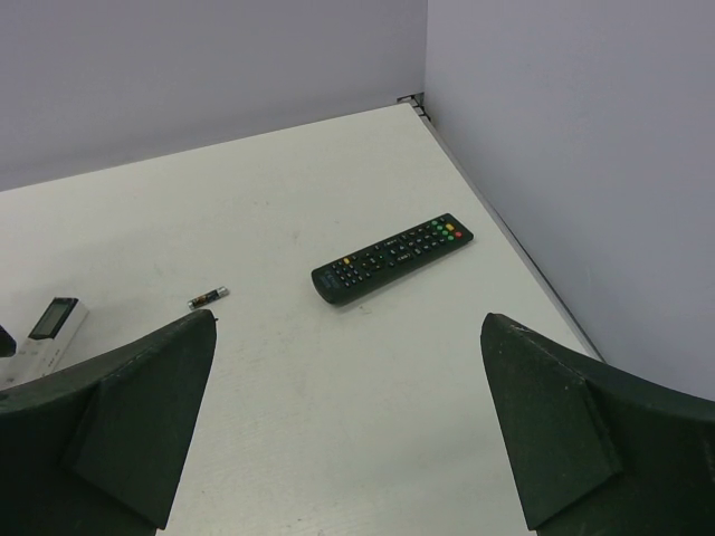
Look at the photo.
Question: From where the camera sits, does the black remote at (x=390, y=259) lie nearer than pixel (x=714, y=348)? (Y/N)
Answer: N

